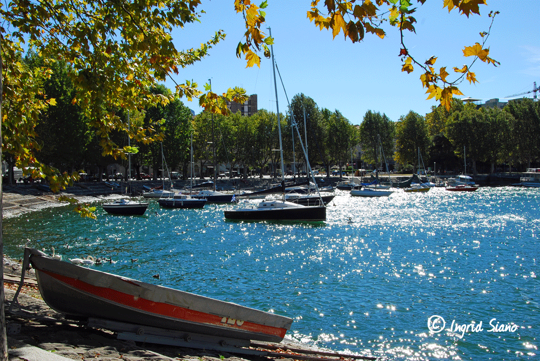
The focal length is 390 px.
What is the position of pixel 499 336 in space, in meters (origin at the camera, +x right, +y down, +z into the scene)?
(6.10, 4.14, 10.44)

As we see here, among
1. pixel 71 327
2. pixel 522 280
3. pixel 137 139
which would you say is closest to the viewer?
pixel 71 327

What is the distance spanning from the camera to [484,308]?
40.4ft

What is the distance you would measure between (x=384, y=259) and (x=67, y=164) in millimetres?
49177

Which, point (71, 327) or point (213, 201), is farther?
point (213, 201)

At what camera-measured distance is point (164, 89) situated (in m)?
65.4

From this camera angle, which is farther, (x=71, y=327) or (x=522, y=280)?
(x=522, y=280)

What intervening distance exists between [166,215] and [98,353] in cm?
3509

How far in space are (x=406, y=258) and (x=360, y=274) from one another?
14.1ft

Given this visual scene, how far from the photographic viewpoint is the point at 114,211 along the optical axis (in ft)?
126

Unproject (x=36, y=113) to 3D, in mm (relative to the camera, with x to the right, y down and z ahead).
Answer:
(-5074, -1466, 8547)

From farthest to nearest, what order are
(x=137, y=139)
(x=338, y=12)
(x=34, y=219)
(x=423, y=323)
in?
1. (x=34, y=219)
2. (x=423, y=323)
3. (x=137, y=139)
4. (x=338, y=12)

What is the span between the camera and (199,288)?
1427 centimetres

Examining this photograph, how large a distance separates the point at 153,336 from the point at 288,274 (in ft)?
31.3

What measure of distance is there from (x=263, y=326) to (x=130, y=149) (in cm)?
488

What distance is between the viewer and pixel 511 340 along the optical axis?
10.2 meters

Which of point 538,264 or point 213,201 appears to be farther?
point 213,201

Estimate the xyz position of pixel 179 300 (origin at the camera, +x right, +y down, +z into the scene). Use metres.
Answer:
(-1.72, 2.27, 7.43)

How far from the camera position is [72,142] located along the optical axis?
173 ft

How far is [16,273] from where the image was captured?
12594 millimetres

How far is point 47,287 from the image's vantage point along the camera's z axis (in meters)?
7.38

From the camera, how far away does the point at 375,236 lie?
26.4 meters

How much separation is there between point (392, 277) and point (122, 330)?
1158 centimetres
